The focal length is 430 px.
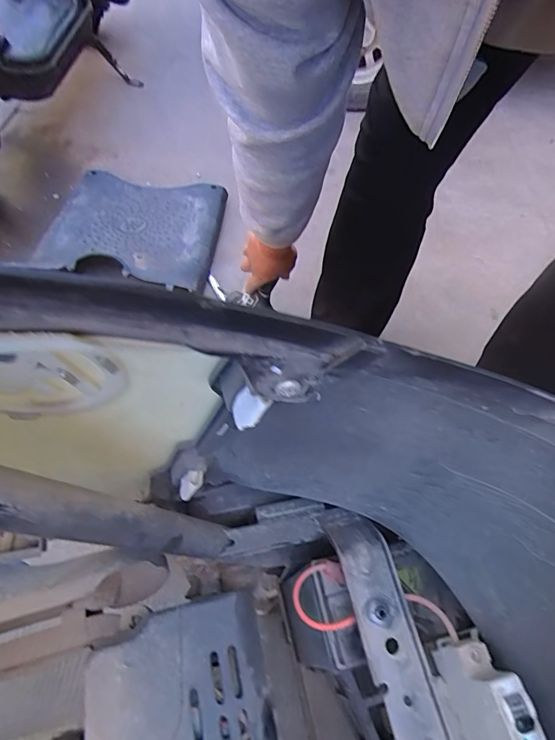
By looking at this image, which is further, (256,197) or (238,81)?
(256,197)

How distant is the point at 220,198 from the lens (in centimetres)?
108.7

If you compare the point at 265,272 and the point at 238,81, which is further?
the point at 265,272

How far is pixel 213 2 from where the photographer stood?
0.266 meters

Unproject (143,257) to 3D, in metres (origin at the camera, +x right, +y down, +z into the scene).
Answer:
(-0.302, -0.253, 0.955)

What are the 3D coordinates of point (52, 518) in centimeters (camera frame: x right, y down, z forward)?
(-10.7, 7.1, 20.3)

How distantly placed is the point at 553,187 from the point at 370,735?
1.359 metres

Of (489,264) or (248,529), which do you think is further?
(489,264)

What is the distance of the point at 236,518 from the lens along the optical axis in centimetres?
37.7

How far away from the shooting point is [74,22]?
4.159 ft

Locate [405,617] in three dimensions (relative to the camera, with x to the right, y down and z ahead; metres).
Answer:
(0.089, 0.172, 0.296)

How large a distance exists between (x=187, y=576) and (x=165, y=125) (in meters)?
1.639

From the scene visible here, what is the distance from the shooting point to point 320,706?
42.2 centimetres

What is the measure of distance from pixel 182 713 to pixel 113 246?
91.0 cm

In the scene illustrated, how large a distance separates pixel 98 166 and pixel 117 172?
2.86 inches

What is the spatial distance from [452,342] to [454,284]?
15.8cm

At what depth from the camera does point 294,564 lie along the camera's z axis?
431 mm

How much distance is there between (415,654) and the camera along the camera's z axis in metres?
0.285

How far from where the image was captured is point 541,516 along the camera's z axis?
0.709 ft

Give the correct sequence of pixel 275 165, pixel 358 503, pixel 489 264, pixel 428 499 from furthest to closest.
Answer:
pixel 489 264 → pixel 275 165 → pixel 358 503 → pixel 428 499

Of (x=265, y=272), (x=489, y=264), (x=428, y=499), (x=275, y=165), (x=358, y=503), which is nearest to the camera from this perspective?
(x=428, y=499)

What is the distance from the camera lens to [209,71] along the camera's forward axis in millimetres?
353

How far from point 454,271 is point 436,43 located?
0.850 meters
